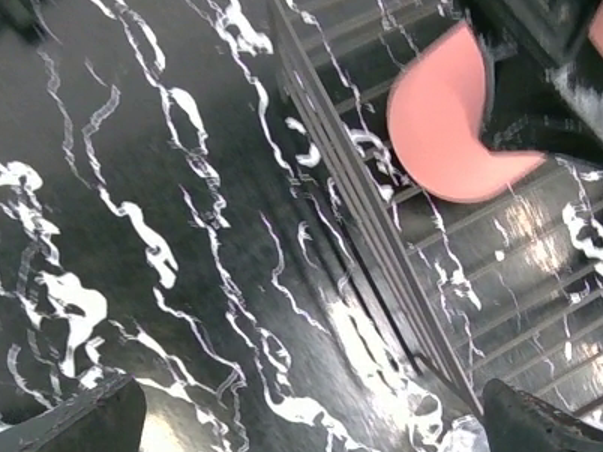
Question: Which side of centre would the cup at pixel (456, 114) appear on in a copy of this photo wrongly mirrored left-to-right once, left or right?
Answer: Left.

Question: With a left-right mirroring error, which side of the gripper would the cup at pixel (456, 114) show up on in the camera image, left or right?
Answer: Left.

